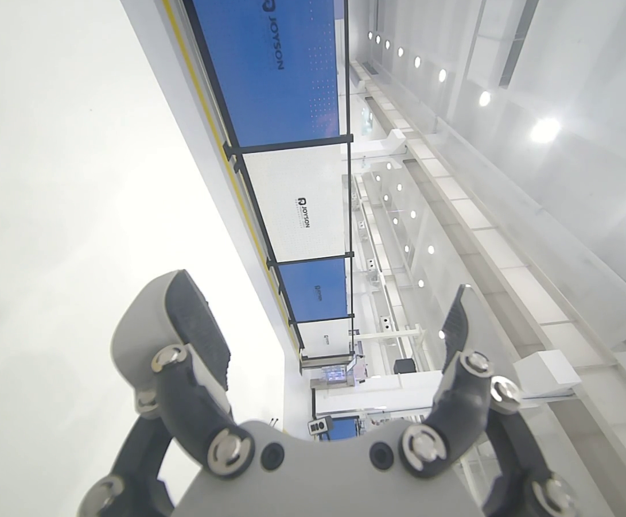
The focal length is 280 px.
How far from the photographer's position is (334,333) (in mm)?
3055

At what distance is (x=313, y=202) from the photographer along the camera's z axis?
2.010 m

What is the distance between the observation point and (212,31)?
165.4cm

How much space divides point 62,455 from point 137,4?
6.104 ft

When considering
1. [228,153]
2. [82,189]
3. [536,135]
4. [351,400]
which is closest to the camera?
[82,189]

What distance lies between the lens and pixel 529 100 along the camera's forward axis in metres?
2.600

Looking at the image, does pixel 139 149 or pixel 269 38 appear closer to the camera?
pixel 139 149

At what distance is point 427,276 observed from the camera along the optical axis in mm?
4842

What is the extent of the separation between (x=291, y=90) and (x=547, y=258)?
2.933 m

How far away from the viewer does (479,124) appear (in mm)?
3367

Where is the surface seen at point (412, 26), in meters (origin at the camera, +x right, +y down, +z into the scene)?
(1.721, -4.014, 4.573)

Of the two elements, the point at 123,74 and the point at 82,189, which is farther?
the point at 123,74

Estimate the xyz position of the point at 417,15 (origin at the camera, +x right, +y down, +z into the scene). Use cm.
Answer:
(172.7, -403.6, 436.7)

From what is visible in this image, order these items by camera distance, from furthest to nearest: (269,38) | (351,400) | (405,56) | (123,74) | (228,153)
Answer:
(405,56)
(351,400)
(228,153)
(269,38)
(123,74)

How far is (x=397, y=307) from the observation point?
5120 millimetres

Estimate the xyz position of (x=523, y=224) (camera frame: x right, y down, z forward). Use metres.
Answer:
(2.365, -0.388, 2.917)

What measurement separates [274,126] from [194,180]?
5.313ft

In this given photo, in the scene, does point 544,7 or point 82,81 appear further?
point 544,7

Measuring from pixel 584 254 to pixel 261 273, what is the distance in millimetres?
2902

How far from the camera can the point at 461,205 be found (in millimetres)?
3614

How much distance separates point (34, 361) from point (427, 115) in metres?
5.427

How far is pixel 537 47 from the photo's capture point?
7.840 feet

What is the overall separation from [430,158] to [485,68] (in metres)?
1.421
